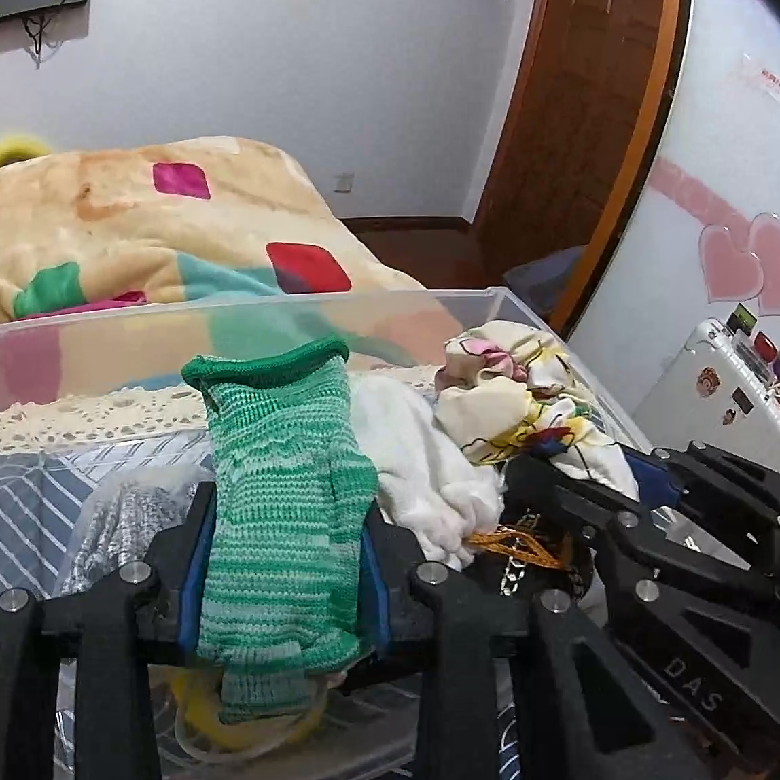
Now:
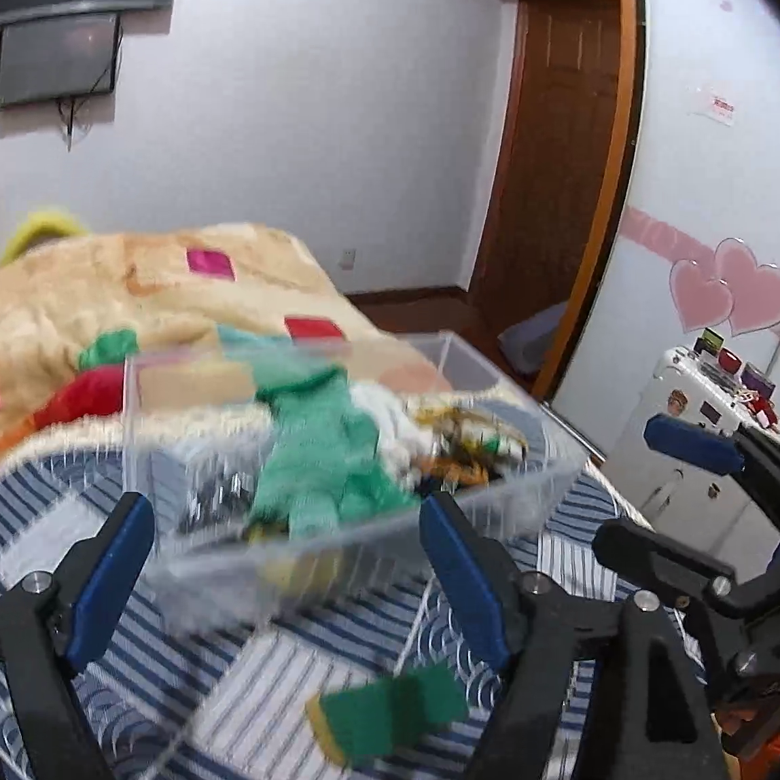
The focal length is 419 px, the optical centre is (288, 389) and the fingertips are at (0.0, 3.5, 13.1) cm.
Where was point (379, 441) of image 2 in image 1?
[394, 505]
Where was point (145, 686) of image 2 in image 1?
out of view
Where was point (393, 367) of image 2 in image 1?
[401, 313]
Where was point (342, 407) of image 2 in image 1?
[329, 429]
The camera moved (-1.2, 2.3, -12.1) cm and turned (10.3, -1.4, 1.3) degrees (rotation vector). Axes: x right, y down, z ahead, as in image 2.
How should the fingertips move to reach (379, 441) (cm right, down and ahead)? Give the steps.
In image 1: (394, 505)
Lens distortion: small
Corrected for the turn = (394, 505) rotated by (-10.3, 1.4, -1.3) degrees = (417, 590)
Disparity in y = 590 - 441 = 149 px
Pixels from centre = 590 - 389 = 201 px
Depth = (focal length * move down - pixels from centre * move ahead) / disparity = (419 * 2.3 - 201 * (-12.1)) / 149 = (963.7 - (-2432.1)) / 149 = 3395.8 / 149 = 22.8 cm
Right of the camera = (x - centre x) * depth / focal length = (379 - 288) * 22.8 / 419 = 5.0 cm
Down from the camera = (y - centre y) * depth / focal length = (441 - 389) * 22.8 / 419 = 2.8 cm
From the fingertips = (right, down, depth) - fingertips = (5.0, 2.8, 22.8) - (0.0, 3.5, 13.1) = (5.0, -0.7, 9.7) cm
Is that point where the fingertips would close? no
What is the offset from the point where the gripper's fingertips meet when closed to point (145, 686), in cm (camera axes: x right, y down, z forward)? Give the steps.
In image 1: out of view, so can't triangulate
Depth by eye: about 15.2 cm
Right of the camera: about -6.8 cm
Down from the camera: about 14.0 cm
From the fingertips = (right, down, depth) - fingertips = (-6.8, 14.0, 15.2) - (0.0, 3.5, 13.1) = (-6.8, 10.5, 2.1) cm
Is that point where the fingertips would close? no
